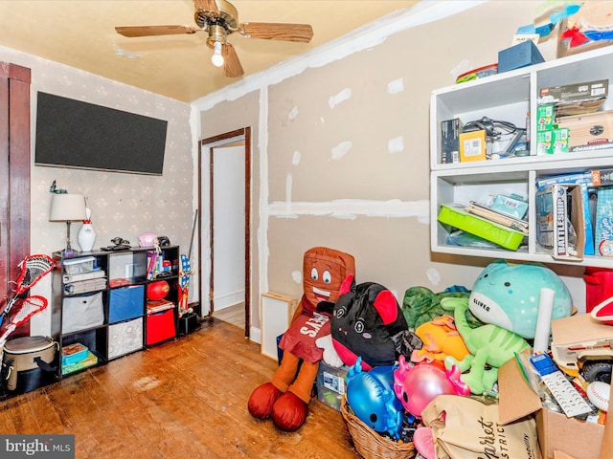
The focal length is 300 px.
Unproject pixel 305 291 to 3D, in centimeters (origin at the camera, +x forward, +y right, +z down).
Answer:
(235, -1, 48)

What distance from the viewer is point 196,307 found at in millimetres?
3605

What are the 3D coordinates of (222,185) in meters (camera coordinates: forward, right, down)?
(3.88, -1.08, -0.57)

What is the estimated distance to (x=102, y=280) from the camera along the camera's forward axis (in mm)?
2617

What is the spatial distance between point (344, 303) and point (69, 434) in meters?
1.78

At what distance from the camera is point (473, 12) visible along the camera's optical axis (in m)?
1.75

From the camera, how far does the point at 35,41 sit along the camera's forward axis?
89.4 inches

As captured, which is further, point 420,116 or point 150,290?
point 150,290

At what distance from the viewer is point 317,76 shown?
98.1 inches

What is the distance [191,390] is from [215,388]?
17cm

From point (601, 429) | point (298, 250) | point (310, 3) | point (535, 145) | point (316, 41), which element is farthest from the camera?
point (298, 250)

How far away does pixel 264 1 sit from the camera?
1.84 meters

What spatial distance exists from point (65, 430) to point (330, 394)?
162 cm

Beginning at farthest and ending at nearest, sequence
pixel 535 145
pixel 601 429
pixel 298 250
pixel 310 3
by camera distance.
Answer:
pixel 298 250 > pixel 310 3 > pixel 535 145 > pixel 601 429

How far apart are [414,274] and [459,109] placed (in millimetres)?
1048

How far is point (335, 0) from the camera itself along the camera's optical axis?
1.84 m

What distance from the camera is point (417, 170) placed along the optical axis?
6.51 ft

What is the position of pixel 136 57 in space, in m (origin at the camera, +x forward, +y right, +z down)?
(2.50, -1.41, -1.43)

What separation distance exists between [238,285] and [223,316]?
0.56m

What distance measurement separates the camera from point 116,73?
2.78 m

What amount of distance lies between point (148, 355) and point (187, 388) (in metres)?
0.79

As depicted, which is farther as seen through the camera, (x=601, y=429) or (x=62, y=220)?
(x=62, y=220)
